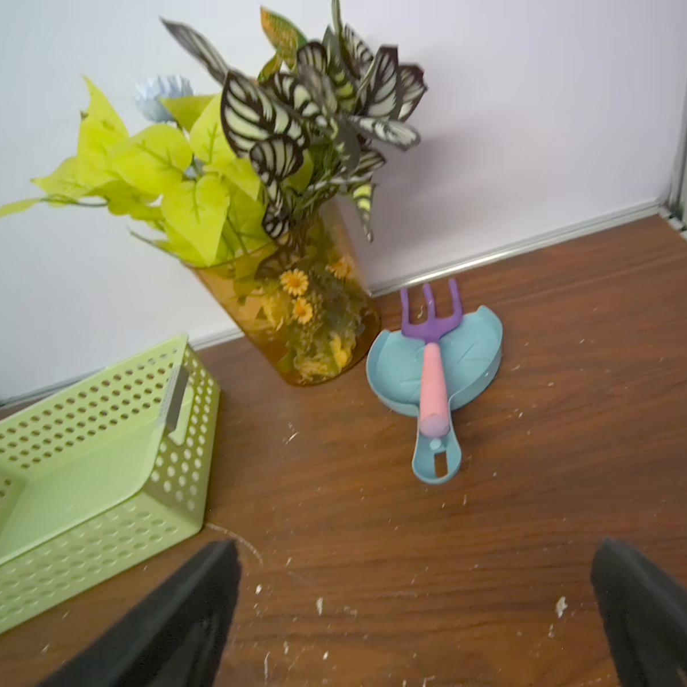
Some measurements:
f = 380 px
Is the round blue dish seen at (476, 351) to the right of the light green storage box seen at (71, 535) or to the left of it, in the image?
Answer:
right
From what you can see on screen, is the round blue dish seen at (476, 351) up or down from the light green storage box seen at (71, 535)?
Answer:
up
